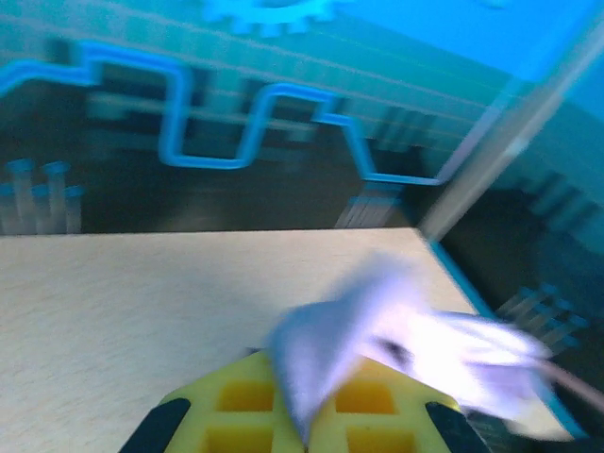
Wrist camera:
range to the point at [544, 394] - 27.4in
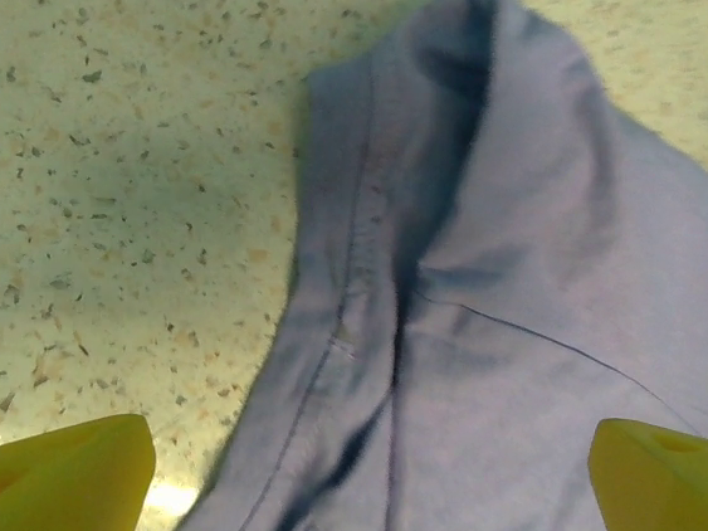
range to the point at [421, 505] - 6.2in
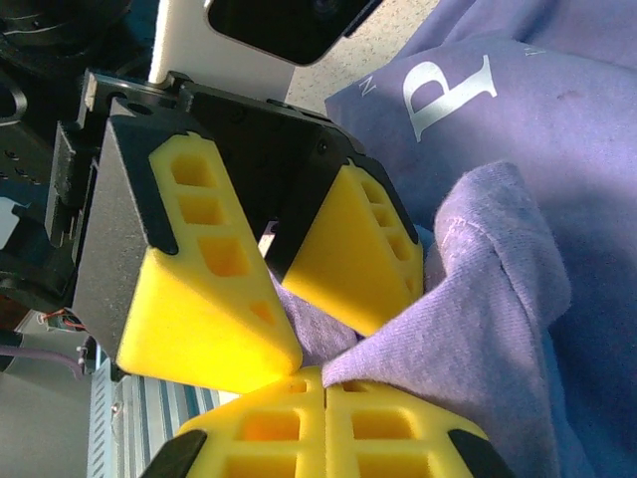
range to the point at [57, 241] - 5.0in
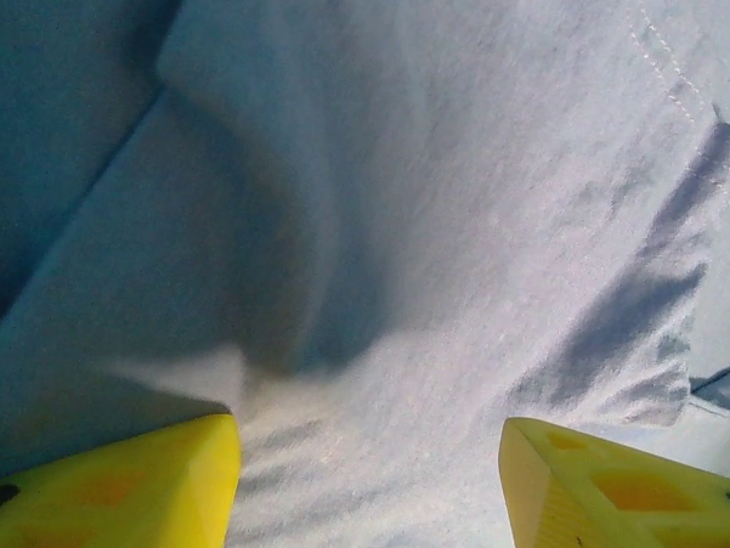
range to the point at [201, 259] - 3.0in
